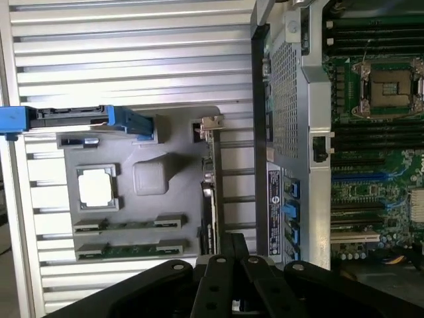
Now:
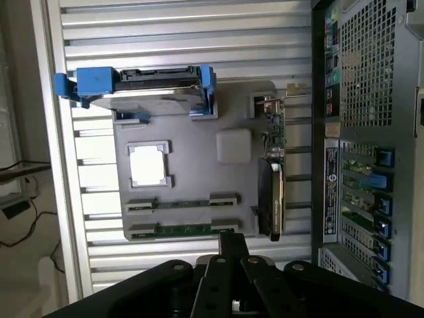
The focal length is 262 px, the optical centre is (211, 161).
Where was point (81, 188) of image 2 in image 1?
[33, 209]
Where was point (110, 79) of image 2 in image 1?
[25, 118]
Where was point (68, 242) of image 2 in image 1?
[20, 262]
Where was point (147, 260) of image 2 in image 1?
[96, 280]
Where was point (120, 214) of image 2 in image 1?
[71, 235]
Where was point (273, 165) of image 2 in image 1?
[205, 190]
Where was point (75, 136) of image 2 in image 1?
[27, 159]
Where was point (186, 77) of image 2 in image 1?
[97, 115]
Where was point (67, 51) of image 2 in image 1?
[19, 77]
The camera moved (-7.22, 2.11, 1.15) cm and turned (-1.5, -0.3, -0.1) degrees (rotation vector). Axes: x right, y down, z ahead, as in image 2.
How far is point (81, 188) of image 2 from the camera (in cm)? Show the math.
In image 1: (33, 209)
Lens distortion: small
Corrected for the turn = (33, 209) rotated by (1.5, 0.3, 0.1) degrees = (36, 201)
Disparity in x = 36 − 81 = -45 px
Pixels from centre = 36 − 211 = -175 px
Depth = (focal length × move right − pixels from centre × move ahead) / disparity = (262 × (-7.22) − (-175) × 1.15) / (-45) = (-1891.64 − (-201.25)) / (-45) = -1690.39 / (-45) = 37.6 cm
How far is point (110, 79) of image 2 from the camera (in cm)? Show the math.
In image 1: (25, 118)
Lens distortion: small
Corrected for the turn = (25, 118) rotated by (1.5, 0.3, 0.1) degrees = (26, 111)
Disparity in x = 26 − 110 = -84 px
Pixels from centre = 26 − 211 = -185 px
Depth = (focal length × move right − pixels from centre × move ahead) / disparity = (262 × (-7.22) − (-185) × 1.15) / (-84) = (-1891.64 − (-212.75)) / (-84) = -1678.89 / (-84) = 20.0 cm
